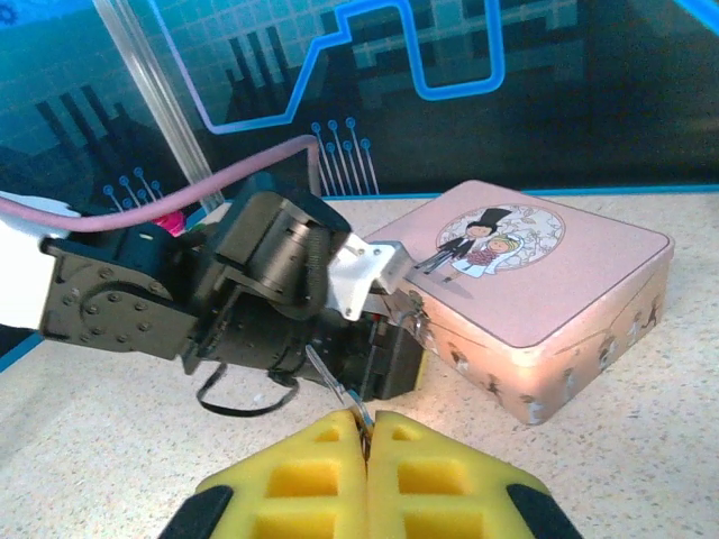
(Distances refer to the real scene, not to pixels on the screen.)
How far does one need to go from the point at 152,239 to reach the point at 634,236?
36.5 centimetres

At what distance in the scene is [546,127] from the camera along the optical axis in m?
0.605

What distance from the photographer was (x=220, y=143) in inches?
36.28

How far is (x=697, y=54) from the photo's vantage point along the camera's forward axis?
19.17 inches

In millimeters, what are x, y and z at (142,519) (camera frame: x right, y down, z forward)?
(-189, 212, 375)

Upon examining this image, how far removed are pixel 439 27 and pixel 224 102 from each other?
0.451 m

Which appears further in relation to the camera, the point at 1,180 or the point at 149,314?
the point at 1,180

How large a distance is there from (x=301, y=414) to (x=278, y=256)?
0.722ft

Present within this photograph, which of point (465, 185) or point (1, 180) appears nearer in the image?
point (465, 185)

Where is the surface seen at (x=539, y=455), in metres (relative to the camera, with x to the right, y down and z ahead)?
(0.133, 0.135, 0.326)

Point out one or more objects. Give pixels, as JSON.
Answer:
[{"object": "key", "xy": [335, 387]}]

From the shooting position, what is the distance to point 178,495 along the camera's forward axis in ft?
1.263

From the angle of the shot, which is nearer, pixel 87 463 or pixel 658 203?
pixel 87 463

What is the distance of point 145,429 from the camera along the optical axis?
0.463 m

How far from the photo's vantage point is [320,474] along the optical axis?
0.238 feet

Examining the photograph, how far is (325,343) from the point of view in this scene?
31.7cm

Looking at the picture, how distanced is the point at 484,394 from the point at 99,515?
36.1 centimetres

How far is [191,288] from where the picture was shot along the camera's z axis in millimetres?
265
